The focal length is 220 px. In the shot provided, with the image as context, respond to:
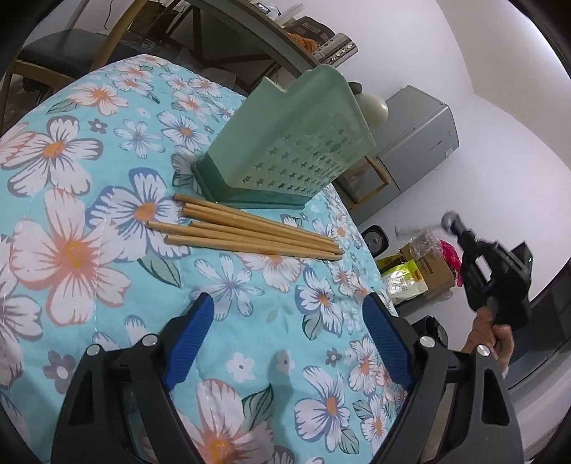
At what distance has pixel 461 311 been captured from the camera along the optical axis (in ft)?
4.278

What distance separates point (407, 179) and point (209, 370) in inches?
88.51

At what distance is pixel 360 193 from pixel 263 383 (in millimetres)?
1897

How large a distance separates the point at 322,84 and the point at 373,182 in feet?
5.989

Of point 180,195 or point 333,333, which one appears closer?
point 180,195

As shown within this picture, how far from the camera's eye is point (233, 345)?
0.111m

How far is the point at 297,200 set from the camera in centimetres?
28.0

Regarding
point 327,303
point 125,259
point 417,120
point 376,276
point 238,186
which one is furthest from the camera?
point 417,120

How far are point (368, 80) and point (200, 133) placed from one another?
7.179 feet

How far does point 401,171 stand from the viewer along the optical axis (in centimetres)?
176.1

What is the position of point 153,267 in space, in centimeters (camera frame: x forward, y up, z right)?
(10.3, -1.5, -7.2)

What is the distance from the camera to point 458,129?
1648mm

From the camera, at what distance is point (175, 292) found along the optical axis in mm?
105

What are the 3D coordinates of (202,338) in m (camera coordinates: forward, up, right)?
(0.093, -0.048, -0.040)

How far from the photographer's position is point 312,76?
0.390 feet

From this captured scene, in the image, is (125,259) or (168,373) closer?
(168,373)

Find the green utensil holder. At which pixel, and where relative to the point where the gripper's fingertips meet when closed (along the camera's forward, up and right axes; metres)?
(293, 143), offset (0.027, 0.109, 0.006)

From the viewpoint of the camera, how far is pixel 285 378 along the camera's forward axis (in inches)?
4.64
